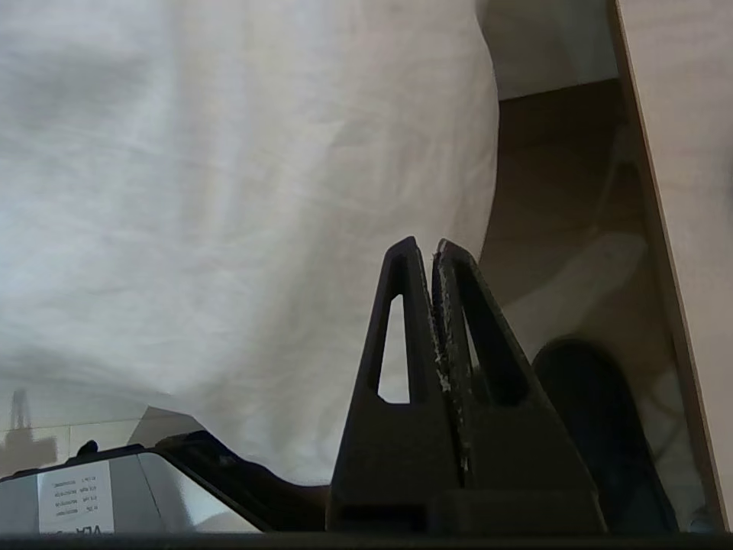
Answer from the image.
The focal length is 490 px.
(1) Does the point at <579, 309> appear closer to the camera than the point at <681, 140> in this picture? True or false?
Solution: False
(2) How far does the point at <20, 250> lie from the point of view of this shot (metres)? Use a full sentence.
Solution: In camera coordinates, the point at <20, 250> has a depth of 0.221 meters.
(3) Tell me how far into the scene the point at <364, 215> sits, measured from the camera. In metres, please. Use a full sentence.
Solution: The point at <364, 215> has a depth from the camera of 0.188 meters.
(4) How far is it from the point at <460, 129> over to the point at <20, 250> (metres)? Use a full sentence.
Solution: As the crow flies, the point at <460, 129> to the point at <20, 250> is 0.195 meters.
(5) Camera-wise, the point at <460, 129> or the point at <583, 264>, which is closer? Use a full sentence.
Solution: Of the two, the point at <460, 129> and the point at <583, 264>, the one nearest the camera is the point at <460, 129>.
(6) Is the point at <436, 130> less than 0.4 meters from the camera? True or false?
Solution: True
